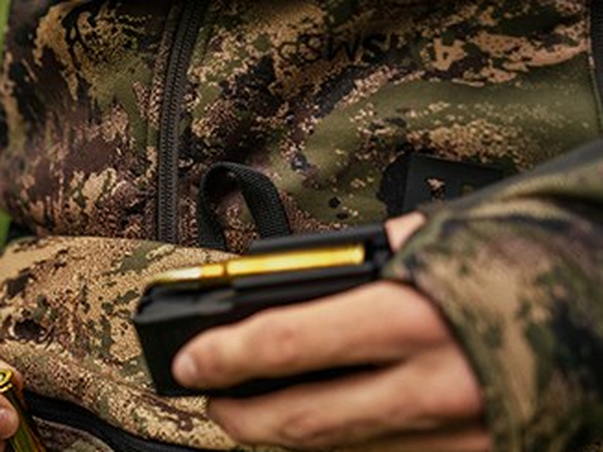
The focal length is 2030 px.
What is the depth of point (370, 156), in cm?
68.8
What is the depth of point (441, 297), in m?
0.561
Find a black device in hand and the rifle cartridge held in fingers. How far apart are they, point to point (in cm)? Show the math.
Black device in hand: pixel (252, 295), depth ≈ 60.4 cm
Rifle cartridge held in fingers: pixel (30, 447), depth ≈ 73.9 cm
Difference across the image ≈ 8.8 cm
Depth difference = 73.9 - 60.4 = 13.5 cm
Total distance = √(difference across the image² + depth difference²) = √(8.8² + 13.5²) = 16.1 cm
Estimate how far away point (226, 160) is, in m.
0.716
